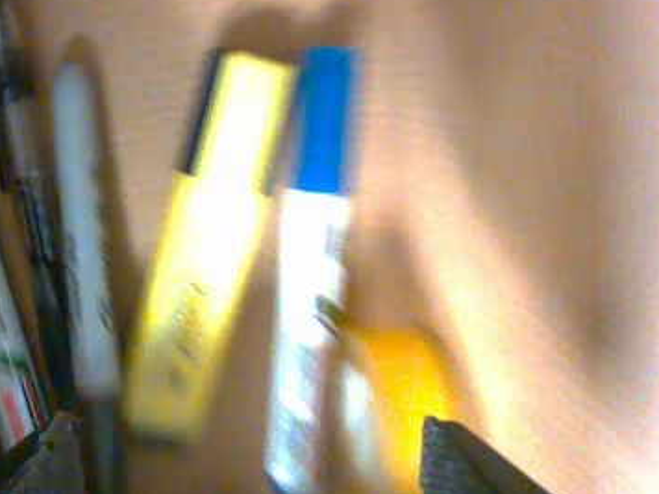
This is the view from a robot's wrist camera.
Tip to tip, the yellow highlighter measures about 11.5 cm.
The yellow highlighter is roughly 2.6 cm across.
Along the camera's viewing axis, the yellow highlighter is 15.9 cm out.
